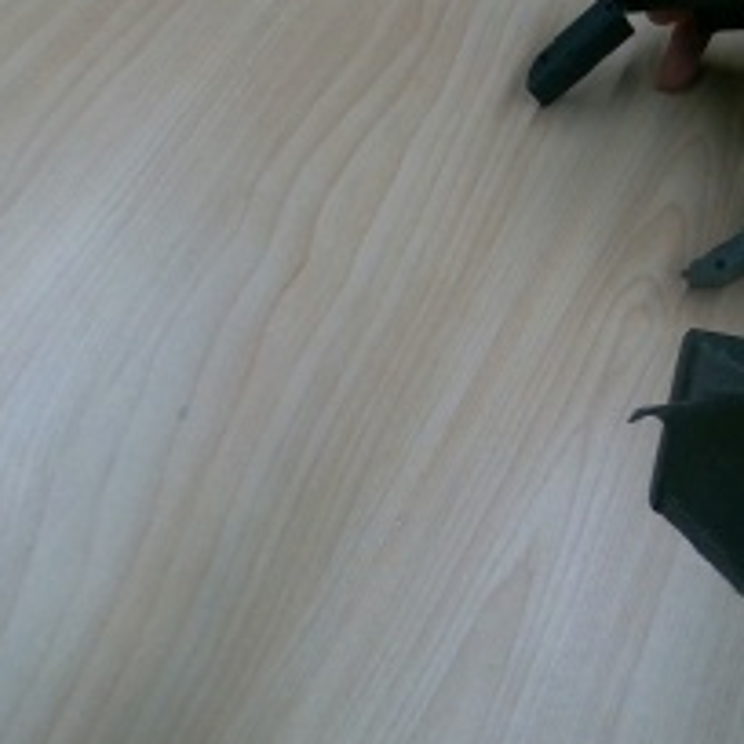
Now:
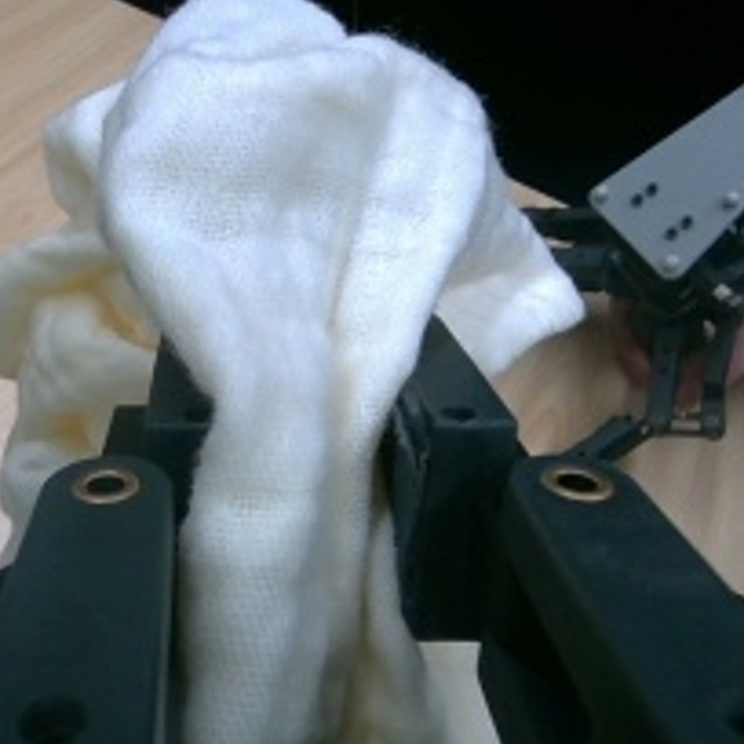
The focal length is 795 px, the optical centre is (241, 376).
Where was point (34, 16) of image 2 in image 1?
out of view
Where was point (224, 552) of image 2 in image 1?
moved
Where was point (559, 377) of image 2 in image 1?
[686, 158]
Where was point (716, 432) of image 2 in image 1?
out of view
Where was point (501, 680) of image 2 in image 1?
on the gripper
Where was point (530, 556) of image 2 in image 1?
on the gripper
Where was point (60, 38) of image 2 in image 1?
out of view
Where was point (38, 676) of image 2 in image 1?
on the gripper
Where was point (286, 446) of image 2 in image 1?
moved
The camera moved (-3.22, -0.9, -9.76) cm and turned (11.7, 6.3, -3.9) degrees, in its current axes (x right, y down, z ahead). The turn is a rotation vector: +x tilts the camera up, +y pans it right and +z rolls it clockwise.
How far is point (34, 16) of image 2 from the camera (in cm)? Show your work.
In image 1: out of view, so can't triangulate
Depth: about 57.1 cm
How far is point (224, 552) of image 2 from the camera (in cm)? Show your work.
In image 1: it moved, so can't triangulate
Depth: about 8.1 cm
